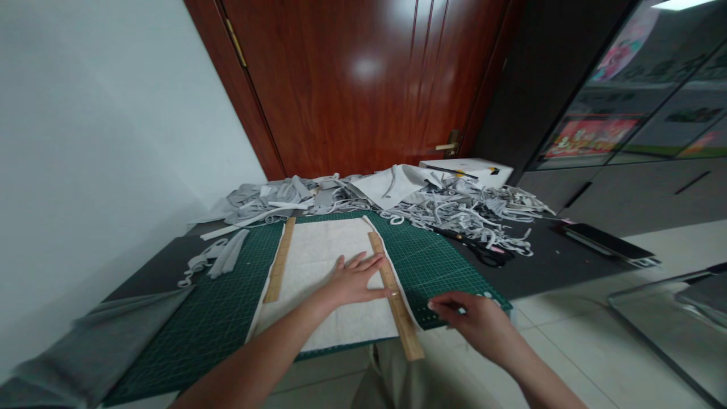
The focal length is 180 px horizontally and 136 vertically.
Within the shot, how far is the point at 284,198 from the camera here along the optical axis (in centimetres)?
61.8

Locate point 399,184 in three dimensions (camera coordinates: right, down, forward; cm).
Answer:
(9.7, -9.4, 60.6)

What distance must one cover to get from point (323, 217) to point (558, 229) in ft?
2.343

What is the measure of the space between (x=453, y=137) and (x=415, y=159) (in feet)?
0.734

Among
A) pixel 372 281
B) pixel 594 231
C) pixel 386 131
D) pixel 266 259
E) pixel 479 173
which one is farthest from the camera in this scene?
pixel 386 131

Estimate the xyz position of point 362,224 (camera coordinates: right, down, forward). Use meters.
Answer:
(-0.026, 0.078, 0.545)

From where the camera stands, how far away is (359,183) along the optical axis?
61.1cm

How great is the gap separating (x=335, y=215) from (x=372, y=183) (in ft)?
0.630

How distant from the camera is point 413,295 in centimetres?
34.4

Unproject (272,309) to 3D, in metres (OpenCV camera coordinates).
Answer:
(-0.174, 0.246, 0.318)

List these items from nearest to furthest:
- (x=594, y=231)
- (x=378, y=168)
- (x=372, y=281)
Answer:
1. (x=372, y=281)
2. (x=594, y=231)
3. (x=378, y=168)

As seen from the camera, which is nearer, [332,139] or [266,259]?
[266,259]

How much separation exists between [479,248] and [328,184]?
56.6 cm

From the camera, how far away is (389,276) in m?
0.379

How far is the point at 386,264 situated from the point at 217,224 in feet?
1.918

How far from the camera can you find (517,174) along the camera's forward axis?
77.2 centimetres

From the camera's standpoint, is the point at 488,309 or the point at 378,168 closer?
the point at 488,309

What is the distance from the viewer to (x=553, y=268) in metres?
0.408

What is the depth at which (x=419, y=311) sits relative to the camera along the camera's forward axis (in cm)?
31.7

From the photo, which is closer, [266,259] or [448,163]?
[266,259]

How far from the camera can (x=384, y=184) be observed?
604 mm

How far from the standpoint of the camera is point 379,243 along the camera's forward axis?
474mm

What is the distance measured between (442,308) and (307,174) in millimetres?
845
